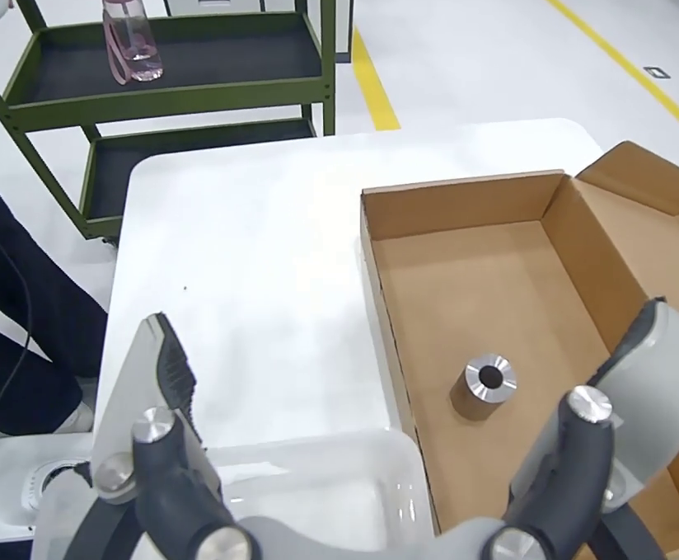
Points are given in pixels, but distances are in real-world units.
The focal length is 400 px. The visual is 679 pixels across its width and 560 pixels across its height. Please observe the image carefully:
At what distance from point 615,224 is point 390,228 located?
8.43 inches

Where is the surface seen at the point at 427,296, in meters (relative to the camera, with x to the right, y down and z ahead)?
(0.080, 0.016, 0.368)

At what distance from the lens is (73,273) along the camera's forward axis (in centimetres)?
117.2

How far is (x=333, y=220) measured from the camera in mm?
432

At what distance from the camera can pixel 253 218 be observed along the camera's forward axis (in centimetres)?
43.9

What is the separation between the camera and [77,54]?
0.999 meters

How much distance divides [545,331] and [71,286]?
0.928 meters

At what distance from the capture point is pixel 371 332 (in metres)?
0.355

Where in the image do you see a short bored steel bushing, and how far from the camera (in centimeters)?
[487,384], 27.9 centimeters

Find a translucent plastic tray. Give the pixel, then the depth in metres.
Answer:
(334, 480), 0.286 metres

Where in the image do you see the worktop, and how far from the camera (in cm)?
(247, 241), 42.2 cm

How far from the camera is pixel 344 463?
24.8cm

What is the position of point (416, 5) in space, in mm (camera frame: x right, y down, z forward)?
(406, -1506, 2113)

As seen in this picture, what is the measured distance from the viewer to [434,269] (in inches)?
15.14

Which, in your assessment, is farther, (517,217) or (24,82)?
(24,82)

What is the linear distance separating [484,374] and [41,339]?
2.934ft

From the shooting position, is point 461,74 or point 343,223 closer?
point 343,223

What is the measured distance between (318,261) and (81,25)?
1046 millimetres

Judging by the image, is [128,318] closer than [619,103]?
Yes

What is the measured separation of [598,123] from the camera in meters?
1.499
